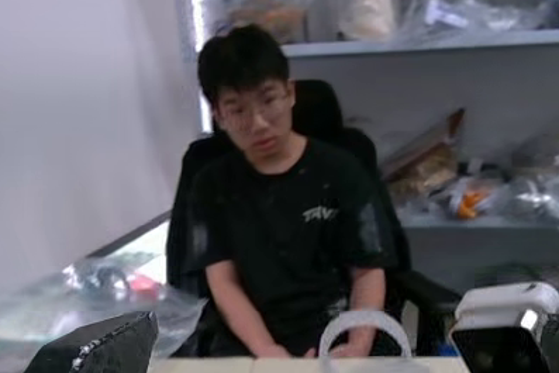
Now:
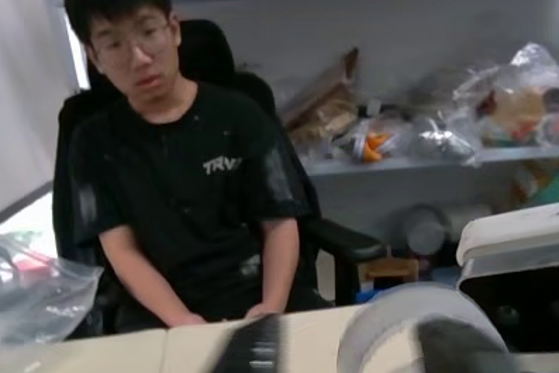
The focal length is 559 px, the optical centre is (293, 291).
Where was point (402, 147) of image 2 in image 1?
[497, 206]
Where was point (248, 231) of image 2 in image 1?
[338, 276]
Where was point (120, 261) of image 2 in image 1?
[221, 291]
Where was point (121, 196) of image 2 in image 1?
[229, 235]
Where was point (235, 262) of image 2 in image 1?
[323, 304]
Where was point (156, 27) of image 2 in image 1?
[276, 96]
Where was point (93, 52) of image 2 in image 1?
[219, 115]
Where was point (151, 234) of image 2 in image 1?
[250, 270]
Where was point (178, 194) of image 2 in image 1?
[277, 237]
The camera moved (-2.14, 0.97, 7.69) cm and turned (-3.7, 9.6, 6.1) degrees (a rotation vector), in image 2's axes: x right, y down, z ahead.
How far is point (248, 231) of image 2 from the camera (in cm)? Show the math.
Same point in image 1: (338, 276)
Lens distortion: small
Without the rotation = (338, 276) rotated by (3.7, -9.6, -6.1) degrees = (240, 240)
Disparity in y = 240 - 231 = 9 px, too small to triangulate
Estimated depth ≈ 106.0 cm
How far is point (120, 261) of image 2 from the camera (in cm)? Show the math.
Same point in image 1: (221, 291)
Lens distortion: small
Without the rotation = (221, 291) rotated by (3.7, -9.6, -6.1) degrees = (121, 267)
Disparity in y = 267 - 261 = 6 px, too small to triangulate
Estimated depth ≈ 100.2 cm
